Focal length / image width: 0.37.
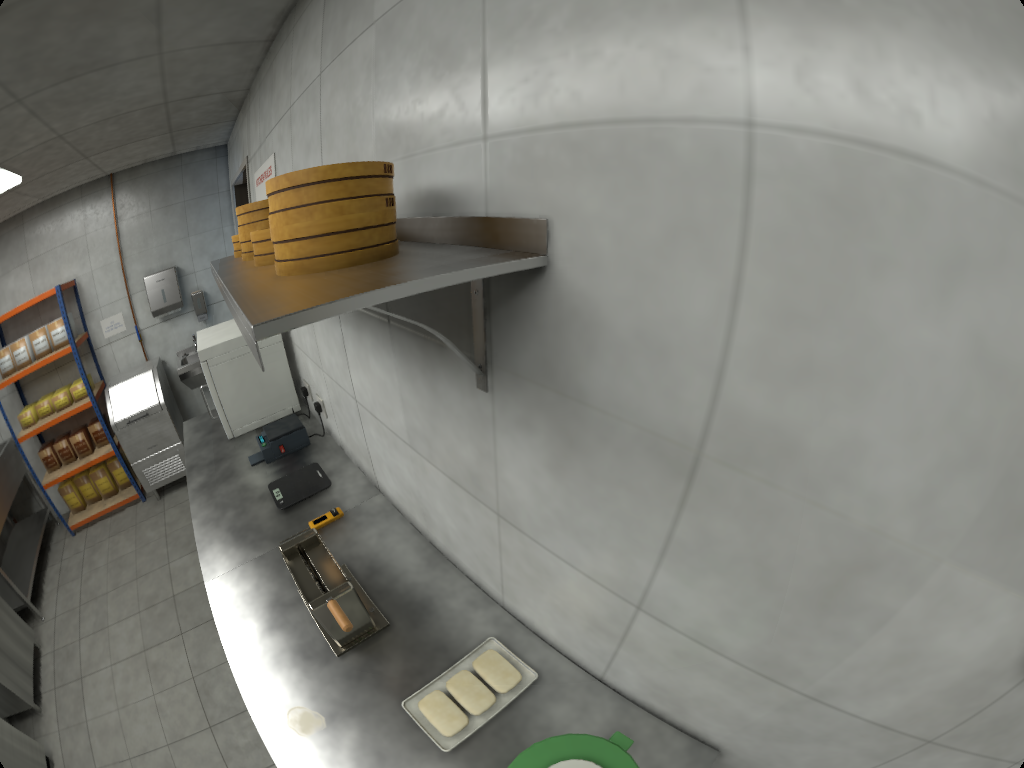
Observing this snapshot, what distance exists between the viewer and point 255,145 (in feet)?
4.130

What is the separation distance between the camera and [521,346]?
478 millimetres

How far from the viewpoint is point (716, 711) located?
425mm

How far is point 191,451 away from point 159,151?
86.60 inches

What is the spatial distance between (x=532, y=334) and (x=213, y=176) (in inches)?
129.19

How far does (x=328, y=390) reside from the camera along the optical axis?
126.8 centimetres

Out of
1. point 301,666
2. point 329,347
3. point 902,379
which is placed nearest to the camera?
point 902,379

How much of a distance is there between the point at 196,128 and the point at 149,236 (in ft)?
3.334

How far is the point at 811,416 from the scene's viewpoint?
25.1 cm

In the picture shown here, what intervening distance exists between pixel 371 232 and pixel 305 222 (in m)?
0.076

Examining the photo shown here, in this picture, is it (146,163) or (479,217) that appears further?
(146,163)

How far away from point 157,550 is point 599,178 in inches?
121.87

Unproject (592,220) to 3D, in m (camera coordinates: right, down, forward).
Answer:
(0.078, -0.159, 0.344)

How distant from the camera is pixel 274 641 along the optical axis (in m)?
0.673

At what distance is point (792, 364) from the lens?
0.253 meters

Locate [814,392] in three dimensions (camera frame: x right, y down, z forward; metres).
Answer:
(0.246, 0.007, 0.244)

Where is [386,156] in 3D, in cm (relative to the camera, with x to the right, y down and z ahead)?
(-21.3, -38.6, 54.8)

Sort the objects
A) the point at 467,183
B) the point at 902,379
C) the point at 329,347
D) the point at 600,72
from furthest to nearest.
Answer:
the point at 329,347 → the point at 467,183 → the point at 600,72 → the point at 902,379

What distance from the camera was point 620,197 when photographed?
0.313 meters

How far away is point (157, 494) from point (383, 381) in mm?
2884

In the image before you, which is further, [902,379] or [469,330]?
[469,330]

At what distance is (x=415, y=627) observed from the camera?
77.1 centimetres

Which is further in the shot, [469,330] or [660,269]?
[469,330]
